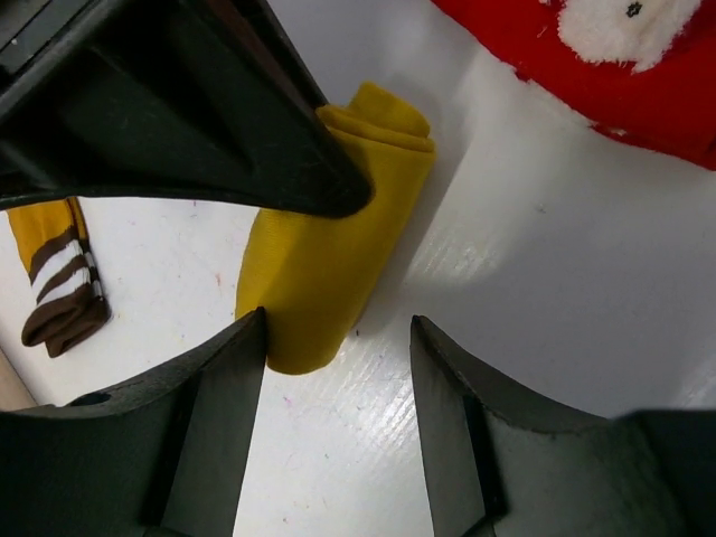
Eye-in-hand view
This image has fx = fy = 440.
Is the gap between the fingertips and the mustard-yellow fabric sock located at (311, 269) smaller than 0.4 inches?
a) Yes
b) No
b)
